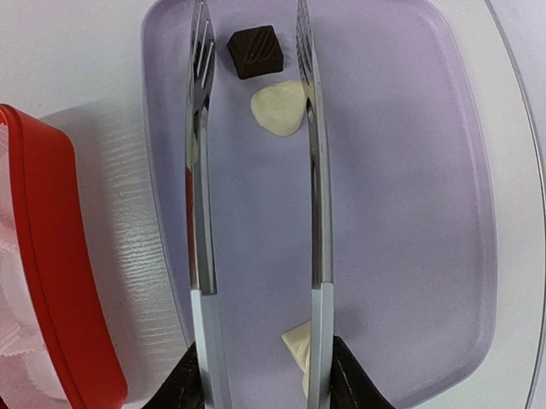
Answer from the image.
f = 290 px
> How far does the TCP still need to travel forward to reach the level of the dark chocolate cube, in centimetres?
Close to 10.5 cm.
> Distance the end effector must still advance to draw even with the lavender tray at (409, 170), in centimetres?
10.2 cm forward.
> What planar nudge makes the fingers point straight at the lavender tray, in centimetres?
The move is 9.3 cm right and 3.1 cm up.
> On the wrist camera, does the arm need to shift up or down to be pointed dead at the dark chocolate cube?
In the picture, up.
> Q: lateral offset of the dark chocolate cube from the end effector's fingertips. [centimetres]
Should be 0.4 cm left.
